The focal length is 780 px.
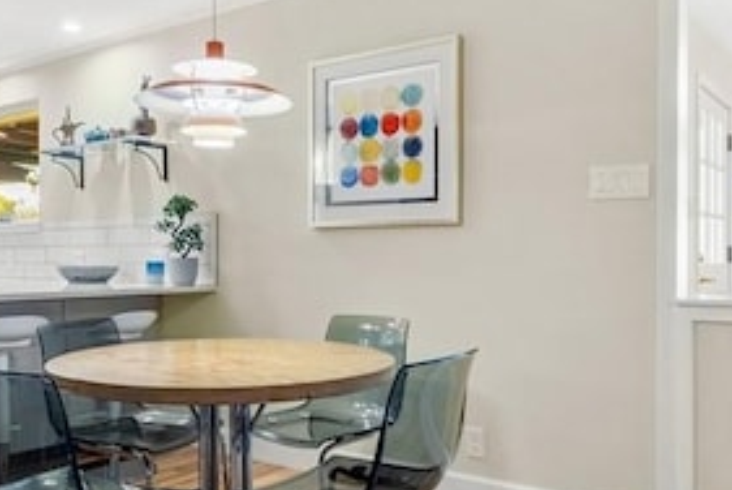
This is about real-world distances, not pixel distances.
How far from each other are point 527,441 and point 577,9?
1.70 m

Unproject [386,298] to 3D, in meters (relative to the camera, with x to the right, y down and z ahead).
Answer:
(0.08, 0.25, 3.58)

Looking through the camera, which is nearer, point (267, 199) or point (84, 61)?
point (267, 199)

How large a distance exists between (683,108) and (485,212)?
2.68ft

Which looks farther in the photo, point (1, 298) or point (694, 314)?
point (1, 298)

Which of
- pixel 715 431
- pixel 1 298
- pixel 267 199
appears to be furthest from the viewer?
pixel 267 199

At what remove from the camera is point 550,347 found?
314 centimetres

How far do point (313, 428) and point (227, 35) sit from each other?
2.35 meters

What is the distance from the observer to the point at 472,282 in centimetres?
334

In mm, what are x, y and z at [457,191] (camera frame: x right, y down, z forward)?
(372, -218, 3367)

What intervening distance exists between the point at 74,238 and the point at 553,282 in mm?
3145

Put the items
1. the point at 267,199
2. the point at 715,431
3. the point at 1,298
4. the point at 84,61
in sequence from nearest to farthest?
1. the point at 715,431
2. the point at 1,298
3. the point at 267,199
4. the point at 84,61

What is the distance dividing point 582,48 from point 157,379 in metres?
2.12

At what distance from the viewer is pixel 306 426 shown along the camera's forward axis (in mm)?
2779

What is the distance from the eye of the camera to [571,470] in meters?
3.08

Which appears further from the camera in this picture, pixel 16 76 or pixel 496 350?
pixel 16 76

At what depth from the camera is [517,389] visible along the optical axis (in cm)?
322

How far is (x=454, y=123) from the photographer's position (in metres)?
3.37

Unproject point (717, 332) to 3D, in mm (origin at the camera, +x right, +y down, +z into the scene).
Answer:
(1217, 314, 2837)

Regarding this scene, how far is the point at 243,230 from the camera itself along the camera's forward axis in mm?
4085

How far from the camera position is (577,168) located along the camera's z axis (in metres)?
3.11

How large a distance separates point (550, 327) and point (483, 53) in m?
1.16

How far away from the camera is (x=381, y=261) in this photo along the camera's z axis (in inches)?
142
